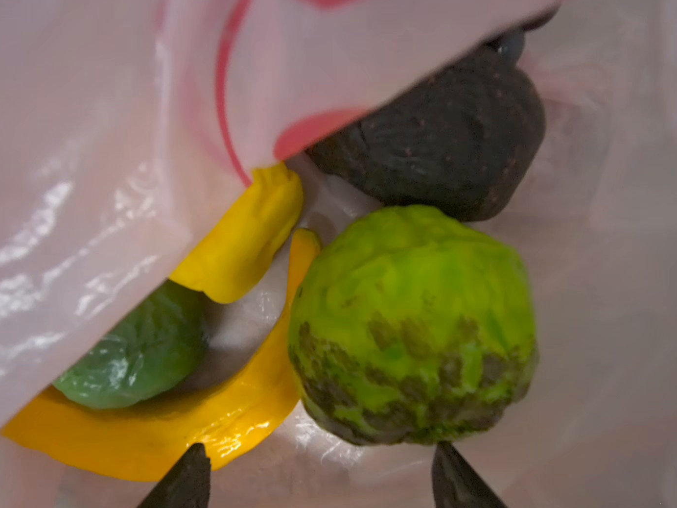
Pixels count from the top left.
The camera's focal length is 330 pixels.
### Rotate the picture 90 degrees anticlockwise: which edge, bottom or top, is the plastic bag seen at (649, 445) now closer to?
Top.

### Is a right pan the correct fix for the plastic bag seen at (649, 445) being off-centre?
Yes.

